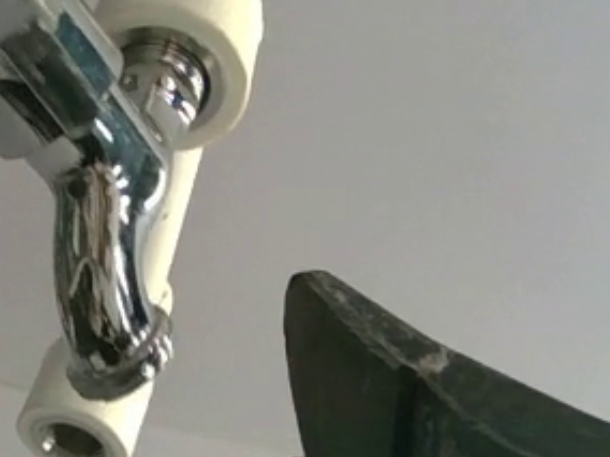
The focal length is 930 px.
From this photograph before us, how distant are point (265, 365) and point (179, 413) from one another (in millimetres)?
85

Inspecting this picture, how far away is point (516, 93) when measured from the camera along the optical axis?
624mm

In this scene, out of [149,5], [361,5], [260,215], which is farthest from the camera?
[260,215]

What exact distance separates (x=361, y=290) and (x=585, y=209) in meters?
0.157

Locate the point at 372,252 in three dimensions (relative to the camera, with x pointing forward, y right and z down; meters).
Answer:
(0.683, 0.044, 0.016)

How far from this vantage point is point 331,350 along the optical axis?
0.123 metres

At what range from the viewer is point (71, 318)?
0.491 feet

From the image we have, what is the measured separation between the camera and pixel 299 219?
2.196ft

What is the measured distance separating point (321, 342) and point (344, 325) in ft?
0.038

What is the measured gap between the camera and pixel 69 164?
15.2 cm

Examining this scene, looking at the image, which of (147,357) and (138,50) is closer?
(147,357)

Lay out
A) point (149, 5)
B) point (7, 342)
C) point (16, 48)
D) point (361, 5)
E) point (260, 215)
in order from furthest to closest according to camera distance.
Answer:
point (7, 342), point (260, 215), point (361, 5), point (149, 5), point (16, 48)

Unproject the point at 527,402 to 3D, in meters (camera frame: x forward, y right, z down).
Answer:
(0.094, 0.020, 0.016)

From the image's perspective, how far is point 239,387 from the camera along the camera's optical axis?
745 mm

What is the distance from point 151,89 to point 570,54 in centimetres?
47.6

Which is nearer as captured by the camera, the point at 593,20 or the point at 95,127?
the point at 95,127

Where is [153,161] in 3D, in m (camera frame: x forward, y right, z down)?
(0.160, -0.026, -0.012)

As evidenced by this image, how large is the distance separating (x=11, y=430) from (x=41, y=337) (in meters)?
0.074

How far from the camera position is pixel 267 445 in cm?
77.6

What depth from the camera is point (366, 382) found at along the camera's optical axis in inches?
4.25

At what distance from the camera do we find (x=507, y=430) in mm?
86

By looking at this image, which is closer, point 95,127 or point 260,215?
point 95,127

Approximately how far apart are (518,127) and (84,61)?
52.0cm
